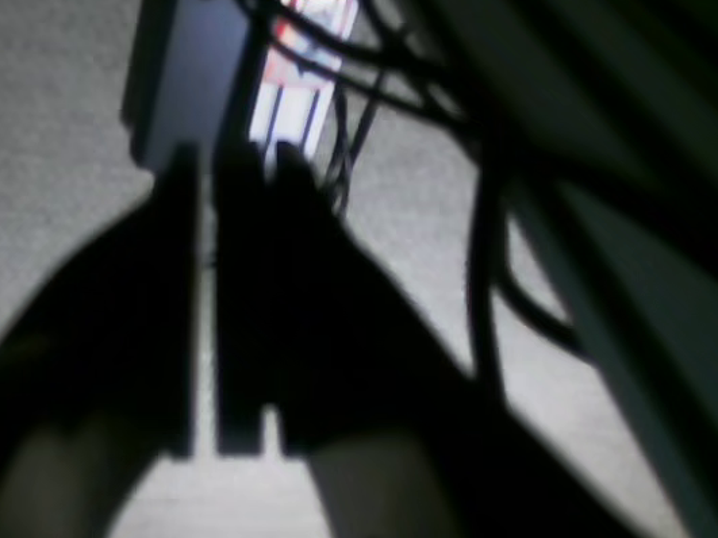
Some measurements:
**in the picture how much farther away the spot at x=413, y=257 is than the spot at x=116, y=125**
The range offset of the spot at x=413, y=257 beyond the spot at x=116, y=125 is 17.2 cm.

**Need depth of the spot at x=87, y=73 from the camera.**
From the viewpoint of this photo, the spot at x=87, y=73 is 63.1 cm away.

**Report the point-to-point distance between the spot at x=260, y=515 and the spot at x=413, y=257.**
distance from the spot at x=260, y=515 to the spot at x=413, y=257 is roughly 58.4 cm

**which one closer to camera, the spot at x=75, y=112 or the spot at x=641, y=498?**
Comparing the spot at x=75, y=112 and the spot at x=641, y=498, the smaller distance from the camera belongs to the spot at x=75, y=112.

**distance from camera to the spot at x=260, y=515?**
The photo places the spot at x=260, y=515 at a depth of 118.7 cm.

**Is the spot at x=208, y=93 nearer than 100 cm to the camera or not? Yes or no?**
yes

